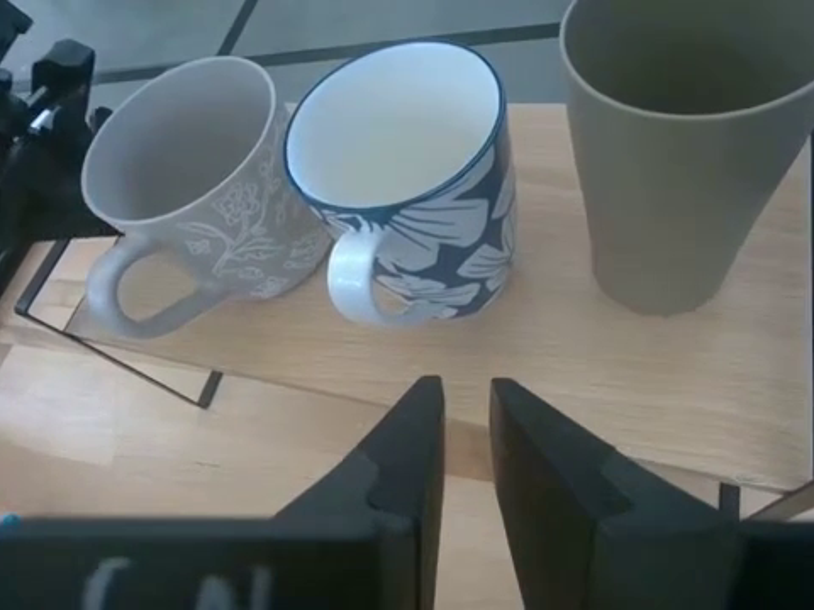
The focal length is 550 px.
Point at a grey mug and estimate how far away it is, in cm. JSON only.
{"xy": [183, 183], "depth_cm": 30.4}
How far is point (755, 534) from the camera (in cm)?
3.7
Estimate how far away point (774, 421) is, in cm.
21.5
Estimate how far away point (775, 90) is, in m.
0.171
